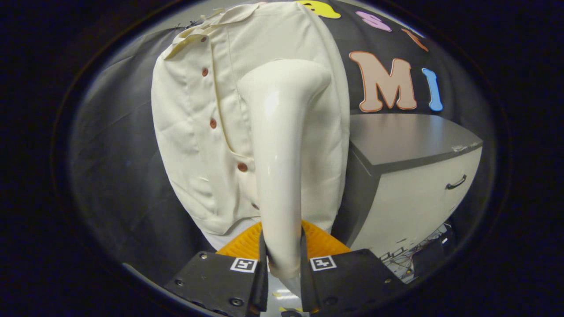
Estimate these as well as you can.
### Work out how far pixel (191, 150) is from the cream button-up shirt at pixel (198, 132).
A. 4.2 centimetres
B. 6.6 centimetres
A.

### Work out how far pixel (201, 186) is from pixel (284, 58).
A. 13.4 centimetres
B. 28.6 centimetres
B.

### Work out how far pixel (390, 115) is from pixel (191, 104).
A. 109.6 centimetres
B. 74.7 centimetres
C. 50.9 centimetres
C.

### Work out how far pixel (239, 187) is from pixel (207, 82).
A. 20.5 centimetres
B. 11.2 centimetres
A.

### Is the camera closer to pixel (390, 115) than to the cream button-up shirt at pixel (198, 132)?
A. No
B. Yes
A.

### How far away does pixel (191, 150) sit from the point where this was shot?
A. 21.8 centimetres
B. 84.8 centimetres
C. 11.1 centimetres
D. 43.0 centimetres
A.

